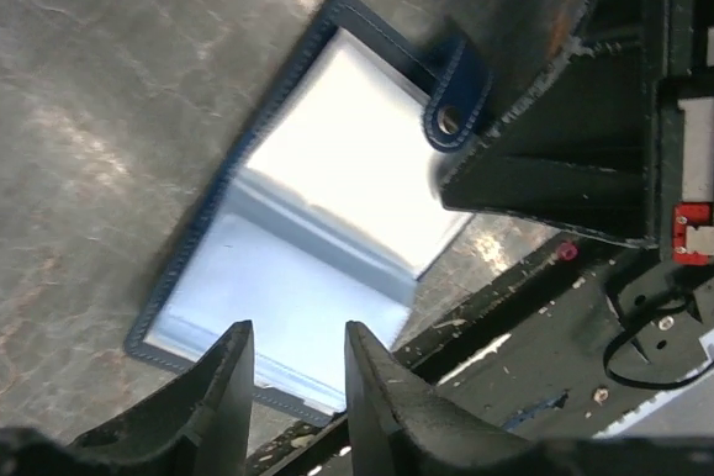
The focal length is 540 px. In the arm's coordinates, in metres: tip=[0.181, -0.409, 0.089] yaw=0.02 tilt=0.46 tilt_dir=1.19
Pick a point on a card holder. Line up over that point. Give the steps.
Card holder: at (291, 254)
Spot straight below the gripper: (265, 235)
Gap right in the image ~ 0.010 m
Gap up in the image ~ -0.009 m
Image right, in the arm's axes = (cos(yaw), sin(yaw)) = (cos(0.02), sin(0.02)) = (1.000, 0.020)
Image up, in the arm's axes = (-sin(yaw), cos(yaw)) = (-0.020, 1.000)
Move = gap right * image right + gap up * image up = 0.010 * (1.000, 0.020) + (-0.009) * (-0.020, 1.000) = (0.010, -0.009) m
Goal = tip + move = (0.181, -0.409) + (0.010, -0.009) = (0.191, -0.418) m
Length of the move = sqrt(0.010**2 + (-0.009)**2) = 0.013 m
Already lined up (within 0.02 m)? 0.013 < 0.02, so yes
